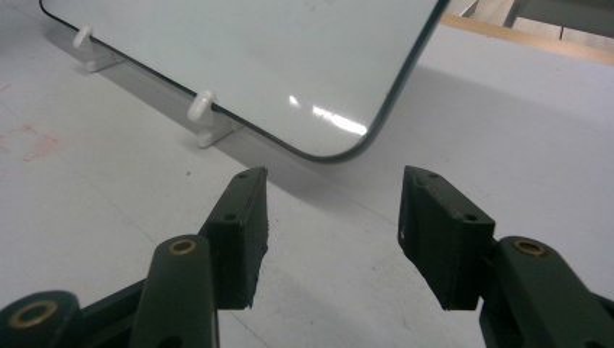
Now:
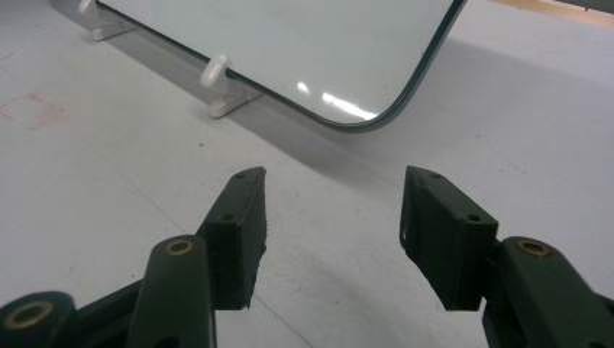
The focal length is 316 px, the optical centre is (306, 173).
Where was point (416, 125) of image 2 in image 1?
[389, 151]
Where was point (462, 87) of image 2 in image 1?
[433, 114]
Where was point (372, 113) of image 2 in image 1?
[344, 146]
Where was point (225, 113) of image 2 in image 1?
[211, 143]
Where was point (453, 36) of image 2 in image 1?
[426, 64]
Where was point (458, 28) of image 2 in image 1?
[430, 56]
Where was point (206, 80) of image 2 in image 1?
[193, 114]
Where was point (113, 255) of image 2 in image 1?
[104, 282]
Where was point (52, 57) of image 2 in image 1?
[47, 89]
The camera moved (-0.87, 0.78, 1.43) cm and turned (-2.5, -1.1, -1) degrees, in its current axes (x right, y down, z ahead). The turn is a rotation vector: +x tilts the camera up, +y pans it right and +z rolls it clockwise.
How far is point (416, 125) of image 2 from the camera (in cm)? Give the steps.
Same point in image 1: (389, 151)
Lens distortion: small
With the camera's turn undone = (389, 151) rotated by (2.5, 1.1, 1) degrees = (396, 138)
Parallax in x = 396 − 416 = -20 px
Pixels from centre = 396 − 306 = 90 px
Depth = (focal length × move right − pixels from centre × move ahead) ÷ parallax = (316 × (-0.87) − 90 × 1.43) ÷ (-20) = (-274.92 − 128.7) ÷ (-20) = -403.62 ÷ (-20) = 20.2 cm
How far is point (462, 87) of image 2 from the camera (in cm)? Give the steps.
Same point in image 1: (433, 114)
Lens distortion: small
With the camera's turn undone = (433, 114) rotated by (2.5, 1.1, 1) degrees = (442, 101)
Parallax in x = 442 − 462 = -20 px
Pixels from centre = 442 − 306 = 136 px
Depth = (focal length × move right − pixels from centre × move ahead) ÷ parallax = (316 × (-0.87) − 136 × 1.43) ÷ (-20) = (-274.92 − 194.48) ÷ (-20) = -469.4 ÷ (-20) = 23.5 cm
